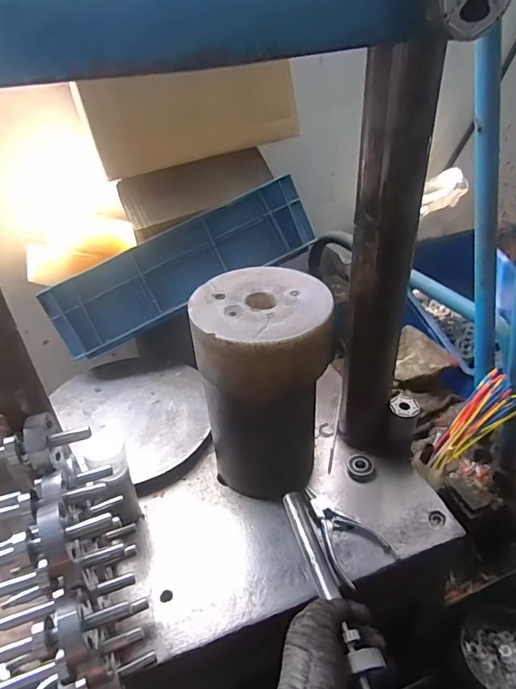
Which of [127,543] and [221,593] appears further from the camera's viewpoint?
[127,543]

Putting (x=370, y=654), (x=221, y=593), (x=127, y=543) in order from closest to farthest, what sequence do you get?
(x=370, y=654)
(x=221, y=593)
(x=127, y=543)

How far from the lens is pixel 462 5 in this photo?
32.7 cm

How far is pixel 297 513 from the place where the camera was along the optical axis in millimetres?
554

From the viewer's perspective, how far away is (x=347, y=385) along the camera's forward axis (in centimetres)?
64.0

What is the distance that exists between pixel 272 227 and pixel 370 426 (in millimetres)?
344

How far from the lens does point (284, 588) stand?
0.514 meters

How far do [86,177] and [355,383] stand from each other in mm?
647

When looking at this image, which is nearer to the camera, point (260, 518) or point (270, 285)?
point (270, 285)

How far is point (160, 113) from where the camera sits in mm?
747

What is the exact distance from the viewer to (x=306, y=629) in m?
0.407

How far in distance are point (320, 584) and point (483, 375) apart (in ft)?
1.225

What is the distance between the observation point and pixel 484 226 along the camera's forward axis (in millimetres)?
602

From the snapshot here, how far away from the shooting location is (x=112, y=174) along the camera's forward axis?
0.751m

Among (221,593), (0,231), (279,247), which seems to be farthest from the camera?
(0,231)

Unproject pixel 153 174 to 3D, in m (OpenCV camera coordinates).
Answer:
(-0.163, -0.265, 0.790)

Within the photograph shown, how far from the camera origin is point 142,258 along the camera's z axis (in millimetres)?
752

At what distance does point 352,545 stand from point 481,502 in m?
0.253

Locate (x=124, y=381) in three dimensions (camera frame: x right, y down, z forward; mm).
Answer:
(-210, 59, 774)

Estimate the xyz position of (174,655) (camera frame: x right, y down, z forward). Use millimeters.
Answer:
(-82, 304, 464)

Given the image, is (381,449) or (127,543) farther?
(381,449)

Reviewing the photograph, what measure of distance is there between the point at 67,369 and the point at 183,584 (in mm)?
687

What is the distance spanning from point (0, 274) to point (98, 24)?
708 mm
